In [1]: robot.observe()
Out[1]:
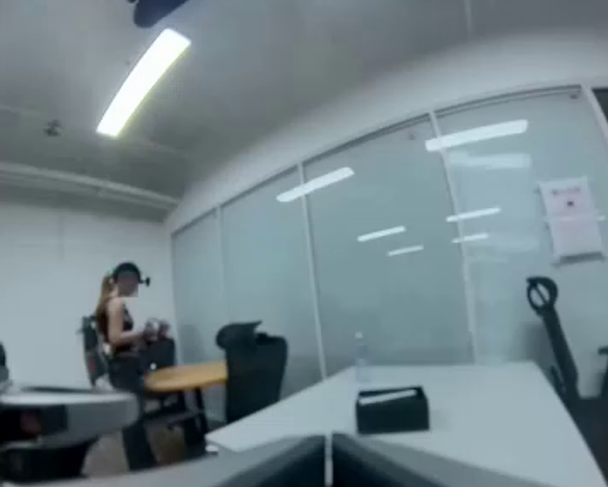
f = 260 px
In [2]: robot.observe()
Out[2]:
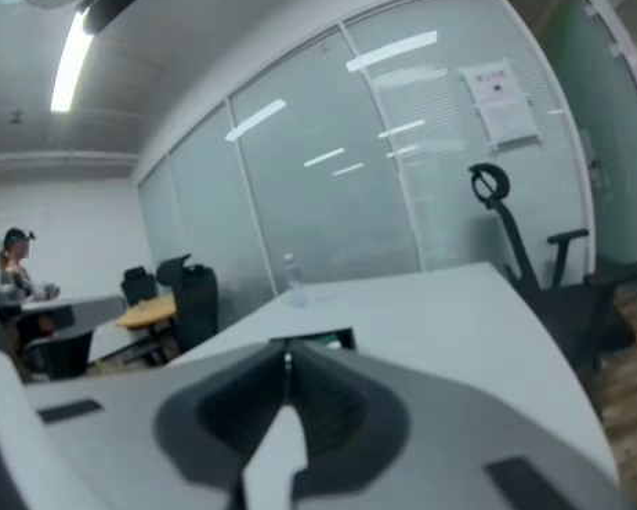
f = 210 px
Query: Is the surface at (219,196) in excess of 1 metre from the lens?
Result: Yes.
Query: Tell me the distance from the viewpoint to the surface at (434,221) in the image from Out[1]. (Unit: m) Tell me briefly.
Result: 1.54 metres or so.
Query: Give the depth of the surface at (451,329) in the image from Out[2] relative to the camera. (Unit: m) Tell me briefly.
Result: Roughly 0.48 metres from the viewpoint.
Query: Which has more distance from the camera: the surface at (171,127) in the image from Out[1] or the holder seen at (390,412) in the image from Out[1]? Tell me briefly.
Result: The surface at (171,127) in the image from Out[1].
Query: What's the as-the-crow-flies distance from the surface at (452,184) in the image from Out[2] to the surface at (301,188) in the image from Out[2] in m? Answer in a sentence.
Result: I'd say 0.92 metres.
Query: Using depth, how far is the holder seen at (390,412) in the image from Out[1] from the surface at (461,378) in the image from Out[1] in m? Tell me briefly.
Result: Somewhere around 0.55 metres.
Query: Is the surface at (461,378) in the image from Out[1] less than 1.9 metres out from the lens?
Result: Yes.
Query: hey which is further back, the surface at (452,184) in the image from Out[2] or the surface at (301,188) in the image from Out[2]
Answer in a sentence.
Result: The surface at (301,188) in the image from Out[2] is further.
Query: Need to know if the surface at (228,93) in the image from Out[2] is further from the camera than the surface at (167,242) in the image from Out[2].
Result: No.
